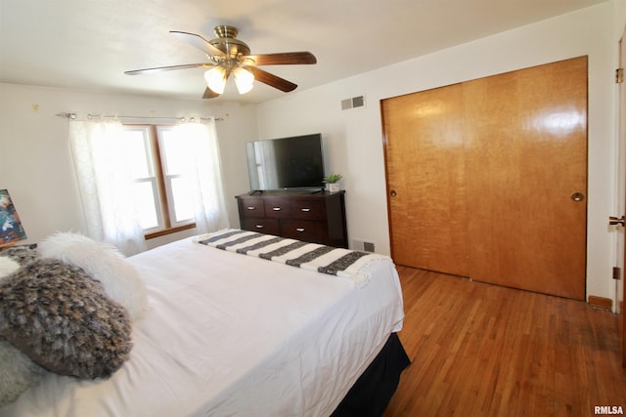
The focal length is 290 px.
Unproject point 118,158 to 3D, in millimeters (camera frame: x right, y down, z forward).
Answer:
(-2044, -525, 3102)

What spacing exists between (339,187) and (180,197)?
2046 mm

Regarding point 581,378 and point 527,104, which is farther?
point 527,104

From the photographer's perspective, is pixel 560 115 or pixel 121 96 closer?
pixel 560 115

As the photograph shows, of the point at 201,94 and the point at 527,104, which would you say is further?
the point at 201,94

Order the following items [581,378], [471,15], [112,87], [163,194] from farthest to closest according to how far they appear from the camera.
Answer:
[163,194] → [112,87] → [471,15] → [581,378]

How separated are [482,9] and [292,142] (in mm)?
2275

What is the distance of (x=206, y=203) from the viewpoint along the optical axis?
3883 mm

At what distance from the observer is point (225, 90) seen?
139 inches

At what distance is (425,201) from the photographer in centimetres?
316

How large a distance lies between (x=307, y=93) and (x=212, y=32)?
197cm

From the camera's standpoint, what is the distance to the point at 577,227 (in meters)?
2.35

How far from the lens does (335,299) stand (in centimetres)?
134

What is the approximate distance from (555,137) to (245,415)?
285 cm

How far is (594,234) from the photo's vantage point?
2285 mm

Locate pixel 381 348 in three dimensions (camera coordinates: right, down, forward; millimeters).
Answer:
(359, 728, 1533)

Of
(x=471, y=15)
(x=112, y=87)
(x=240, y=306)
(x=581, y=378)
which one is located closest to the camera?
(x=240, y=306)

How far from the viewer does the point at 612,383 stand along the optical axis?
1582 millimetres

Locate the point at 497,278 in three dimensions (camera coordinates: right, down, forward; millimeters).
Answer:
(1760, 672, 2812)

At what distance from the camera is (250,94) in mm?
3852

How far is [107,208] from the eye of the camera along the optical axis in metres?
3.02

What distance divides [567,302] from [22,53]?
4520 mm

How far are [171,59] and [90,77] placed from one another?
0.88 meters
